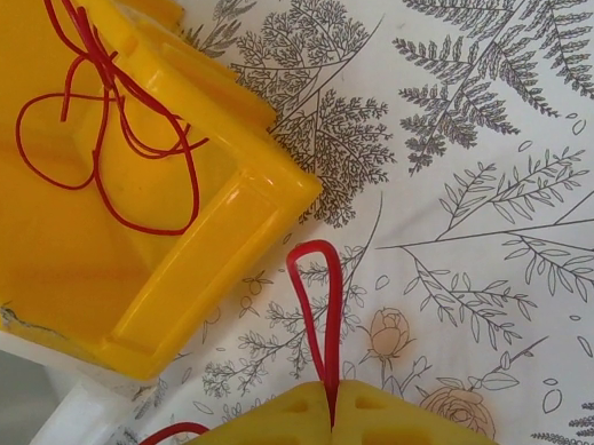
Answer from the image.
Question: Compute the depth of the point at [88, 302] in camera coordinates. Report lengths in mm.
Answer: roughly 199 millimetres

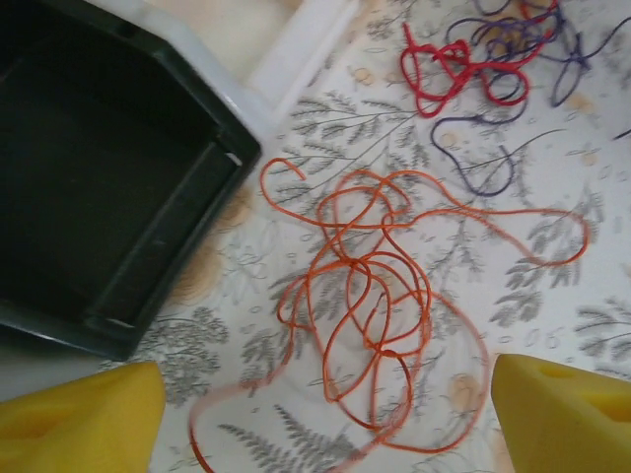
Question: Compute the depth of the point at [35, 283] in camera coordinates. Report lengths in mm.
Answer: roughly 188 millimetres

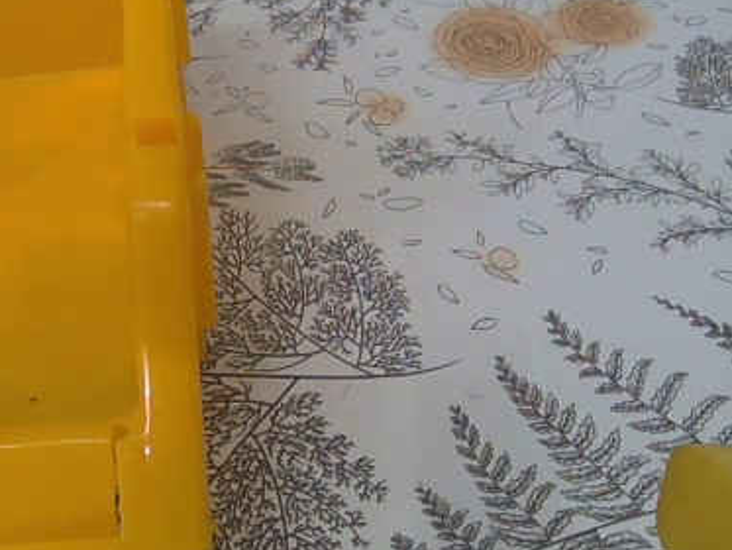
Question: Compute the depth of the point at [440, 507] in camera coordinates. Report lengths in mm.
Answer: roughly 175 millimetres

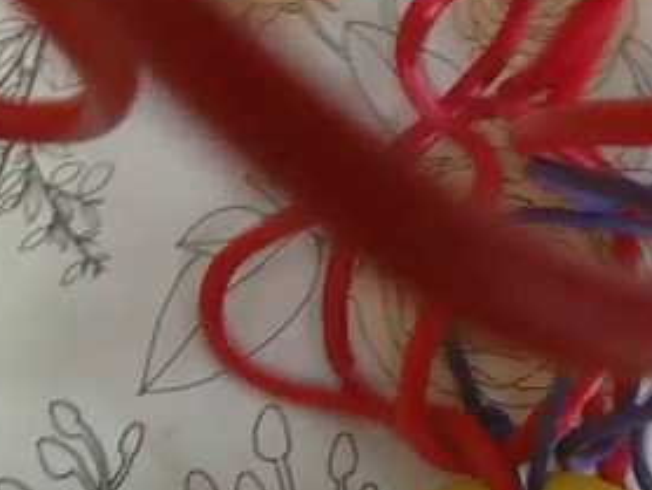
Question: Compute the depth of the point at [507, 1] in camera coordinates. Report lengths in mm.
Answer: roughly 123 millimetres

